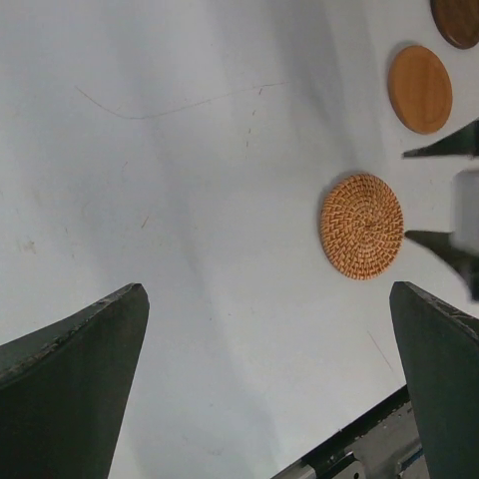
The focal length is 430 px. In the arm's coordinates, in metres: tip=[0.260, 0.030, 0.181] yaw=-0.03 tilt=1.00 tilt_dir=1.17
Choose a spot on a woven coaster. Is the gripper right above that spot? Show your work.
Woven coaster: at (360, 210)
Where the gripper would land: (149, 274)
Error right in the picture ≈ 0.193 m
Error up in the picture ≈ 0.054 m
Picture right, in the arm's axes = (cos(yaw), sin(yaw)) = (cos(-0.03), sin(-0.03)) = (1.000, -0.030)
Picture up, in the arm's axes = (-sin(yaw), cos(yaw)) = (0.030, 1.000)
Move = error right × picture right + error up × picture up = 0.193 × (1.000, -0.030) + 0.054 × (0.030, 1.000) = (0.195, 0.048) m
Target = tip + move = (0.260, 0.030) + (0.195, 0.048) = (0.455, 0.078) m
Distance to move = √(0.195² + 0.048²) = 0.201 m
Lined up (within 0.02 m)? 0.201 ≥ 0.02, so no
